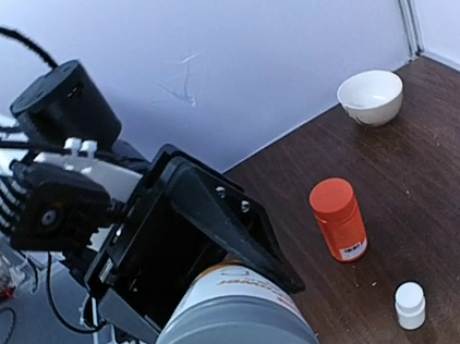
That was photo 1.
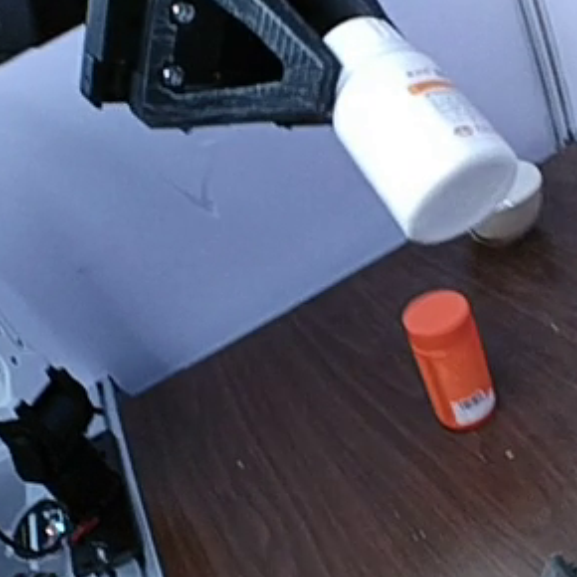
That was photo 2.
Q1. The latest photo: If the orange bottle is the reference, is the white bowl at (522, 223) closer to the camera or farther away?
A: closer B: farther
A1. B

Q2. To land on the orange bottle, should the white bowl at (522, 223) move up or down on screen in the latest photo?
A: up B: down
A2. B

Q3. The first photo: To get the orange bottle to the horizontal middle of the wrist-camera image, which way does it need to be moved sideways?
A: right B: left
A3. B

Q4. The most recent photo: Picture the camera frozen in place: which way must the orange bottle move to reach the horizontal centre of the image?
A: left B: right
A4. A

